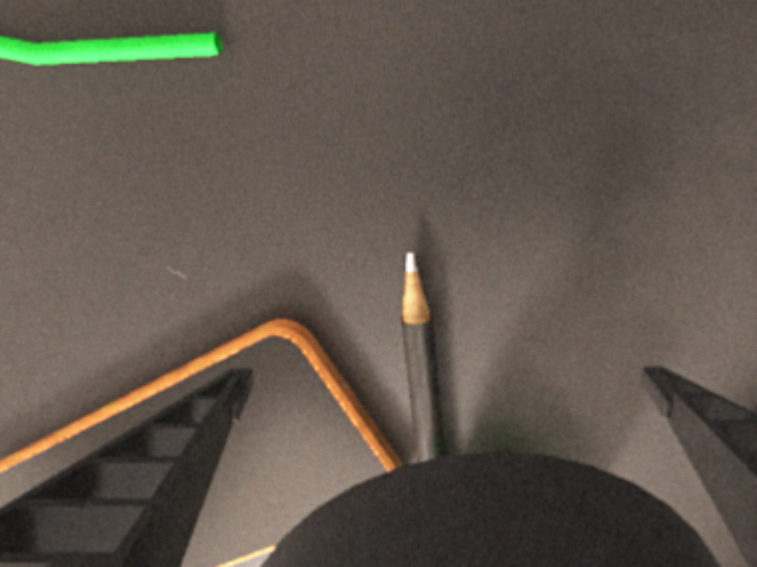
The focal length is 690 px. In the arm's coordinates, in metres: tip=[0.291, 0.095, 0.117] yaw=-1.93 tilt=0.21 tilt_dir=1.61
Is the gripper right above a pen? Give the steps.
Pen: pixel (422, 370)
Where the gripper would land: (471, 292)
Error right in the image ~ -0.013 m
Error up in the image ~ -0.023 m
Image right, in the arm's axes = (cos(yaw), sin(yaw)) = (cos(-1.93), sin(-1.93)) = (-0.352, -0.936)
Image up, in the arm's axes = (-sin(yaw), cos(yaw)) = (0.936, -0.352)
Move = error right * image right + error up * image up = -0.013 * (-0.352, -0.936) + (-0.023) * (0.936, -0.352) = (-0.017, 0.020) m
New position = tip + move = (0.291, 0.095) + (-0.017, 0.020) = (0.274, 0.115) m
Length of the move = sqrt((-0.017)**2 + 0.020**2) = 0.026 m
Lined up (within 0.02 m)? 0.026 >= 0.02, so no
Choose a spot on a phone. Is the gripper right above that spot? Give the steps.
Phone: pixel (264, 456)
Where the gripper would land: (471, 292)
Error right in the image ~ -0.067 m
Error up in the image ~ -0.064 m
Image right, in the arm's axes = (cos(yaw), sin(yaw)) = (cos(-1.93), sin(-1.93)) = (-0.352, -0.936)
Image up, in the arm's axes = (-sin(yaw), cos(yaw)) = (0.936, -0.352)
Move = error right * image right + error up * image up = -0.067 * (-0.352, -0.936) + (-0.064) * (0.936, -0.352) = (-0.036, 0.085) m
New position = tip + move = (0.291, 0.095) + (-0.036, 0.085) = (0.255, 0.180) m
Length of the move = sqrt((-0.036)**2 + 0.085**2) = 0.092 m
Lined up (within 0.02 m)? 0.092 >= 0.02, so no
